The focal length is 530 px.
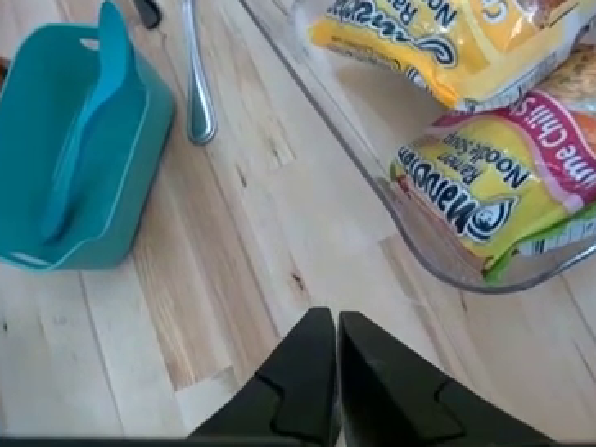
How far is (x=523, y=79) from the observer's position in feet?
0.708

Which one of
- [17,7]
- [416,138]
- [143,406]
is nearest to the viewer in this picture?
[416,138]

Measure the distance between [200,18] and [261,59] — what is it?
6.4 cm

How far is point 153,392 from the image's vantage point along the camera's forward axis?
33.0cm

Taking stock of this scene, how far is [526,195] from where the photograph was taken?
7.43 inches

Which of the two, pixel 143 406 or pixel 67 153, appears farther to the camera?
pixel 67 153

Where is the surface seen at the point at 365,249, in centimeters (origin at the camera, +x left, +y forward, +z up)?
(-3.8, 30.2, -1.5)

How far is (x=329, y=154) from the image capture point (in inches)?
12.70

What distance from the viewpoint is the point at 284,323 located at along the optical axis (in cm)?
31.0

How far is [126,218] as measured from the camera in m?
0.337

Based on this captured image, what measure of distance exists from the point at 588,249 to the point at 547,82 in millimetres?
82

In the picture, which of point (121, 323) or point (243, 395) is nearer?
point (243, 395)

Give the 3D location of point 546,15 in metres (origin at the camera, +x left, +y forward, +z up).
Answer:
(-0.096, 0.210, 0.081)

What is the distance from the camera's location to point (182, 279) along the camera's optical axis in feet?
1.116

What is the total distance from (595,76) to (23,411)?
15.49 inches

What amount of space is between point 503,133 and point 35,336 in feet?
1.097

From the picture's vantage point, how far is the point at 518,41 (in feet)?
0.696

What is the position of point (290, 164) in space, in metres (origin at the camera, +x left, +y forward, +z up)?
(0.005, 0.330, 0.036)

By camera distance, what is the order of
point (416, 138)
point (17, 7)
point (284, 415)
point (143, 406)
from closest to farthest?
point (284, 415), point (416, 138), point (143, 406), point (17, 7)

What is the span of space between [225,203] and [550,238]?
213mm

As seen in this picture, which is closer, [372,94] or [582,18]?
[582,18]

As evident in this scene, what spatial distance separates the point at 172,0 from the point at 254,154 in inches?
5.78

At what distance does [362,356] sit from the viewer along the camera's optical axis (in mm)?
81
